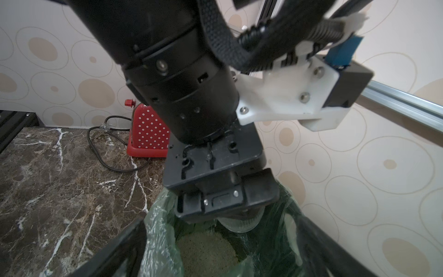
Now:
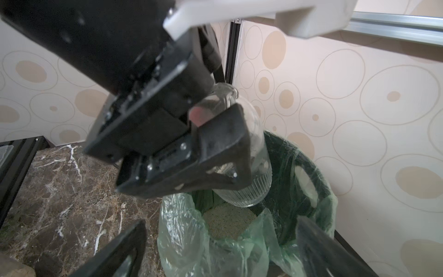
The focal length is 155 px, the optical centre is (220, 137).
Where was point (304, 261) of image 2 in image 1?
on the gripper
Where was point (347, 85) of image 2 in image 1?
[347, 141]
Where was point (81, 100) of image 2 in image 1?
[85, 88]
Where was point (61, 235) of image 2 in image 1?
[21, 228]
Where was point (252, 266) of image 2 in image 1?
out of view
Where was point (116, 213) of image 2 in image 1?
[88, 215]
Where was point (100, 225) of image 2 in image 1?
[66, 225]
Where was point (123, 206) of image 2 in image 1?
[98, 208]
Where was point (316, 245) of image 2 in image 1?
on the gripper
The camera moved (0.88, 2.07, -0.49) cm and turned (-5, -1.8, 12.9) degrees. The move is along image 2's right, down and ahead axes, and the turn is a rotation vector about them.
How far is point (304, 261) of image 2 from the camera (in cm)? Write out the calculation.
In image 1: it moves with the camera, so can't triangulate
Depth by eye ≈ 8.5 cm
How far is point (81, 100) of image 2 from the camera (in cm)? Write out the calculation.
In image 1: (85, 88)
Lens distortion: small
Without the rotation = (85, 88) rotated by (5, 1.8, -12.9) degrees = (81, 106)
Disparity in y = 106 - 100 = 6 px, too small to triangulate
Depth by eye ≈ 53.9 cm
